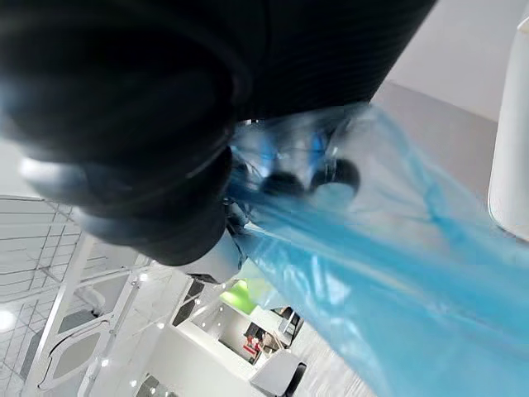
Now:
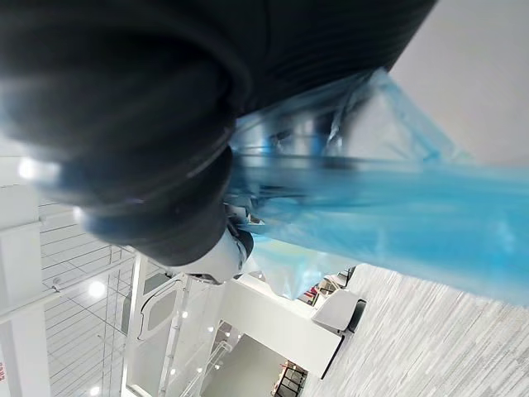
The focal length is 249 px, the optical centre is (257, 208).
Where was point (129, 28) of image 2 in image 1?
on the gripper
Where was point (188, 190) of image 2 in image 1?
on the gripper
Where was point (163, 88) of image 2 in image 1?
on the gripper
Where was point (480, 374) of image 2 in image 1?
out of view
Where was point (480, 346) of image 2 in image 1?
out of view
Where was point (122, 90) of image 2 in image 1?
on the gripper
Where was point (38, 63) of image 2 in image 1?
on the gripper
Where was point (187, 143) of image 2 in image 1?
on the gripper
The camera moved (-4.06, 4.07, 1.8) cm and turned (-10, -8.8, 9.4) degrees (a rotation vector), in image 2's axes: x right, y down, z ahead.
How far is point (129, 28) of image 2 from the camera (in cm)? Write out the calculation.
Same point in image 1: it moves with the camera, so can't triangulate
Depth by eye ≈ 3.8 cm
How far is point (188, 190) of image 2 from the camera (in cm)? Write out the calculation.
Same point in image 1: it moves with the camera, so can't triangulate
Depth by eye ≈ 6.1 cm
